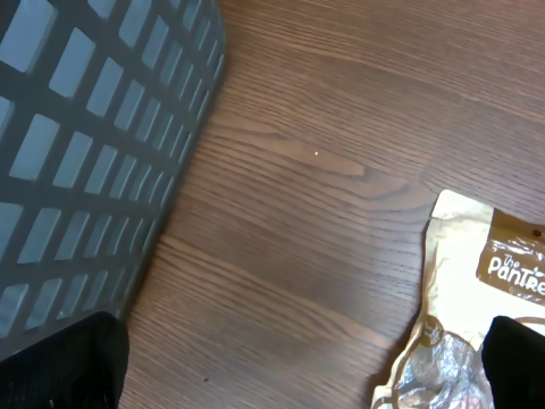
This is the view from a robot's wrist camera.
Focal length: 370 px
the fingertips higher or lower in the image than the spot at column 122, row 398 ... higher
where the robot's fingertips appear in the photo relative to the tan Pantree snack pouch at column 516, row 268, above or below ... below
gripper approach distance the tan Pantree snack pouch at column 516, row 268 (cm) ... 15.7
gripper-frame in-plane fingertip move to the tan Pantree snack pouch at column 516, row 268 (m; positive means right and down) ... (0.164, 0.092)
